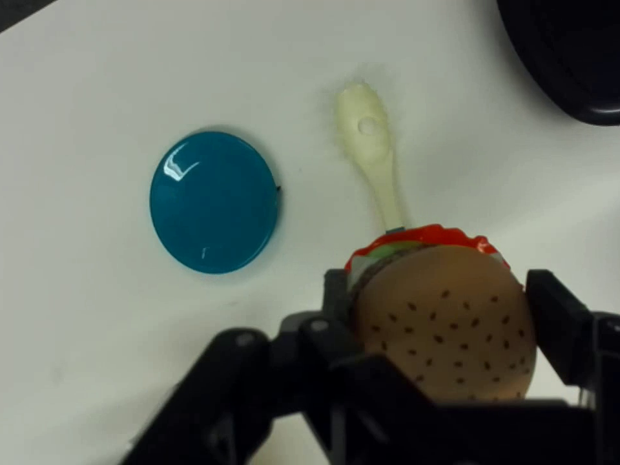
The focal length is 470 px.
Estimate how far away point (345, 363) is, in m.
0.10
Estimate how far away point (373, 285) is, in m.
0.15
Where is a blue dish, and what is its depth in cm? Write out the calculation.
Pixel: (213, 192)
Opposite edges: (213, 132), (213, 273)
Size in pixels = 273 − 132 = 141 px
Actual size ≈ 9.9 cm
Depth = focal length × actual size / size in pixels = 470 × 9.9 / 141 = 33.0 cm
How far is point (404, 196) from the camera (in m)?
0.31
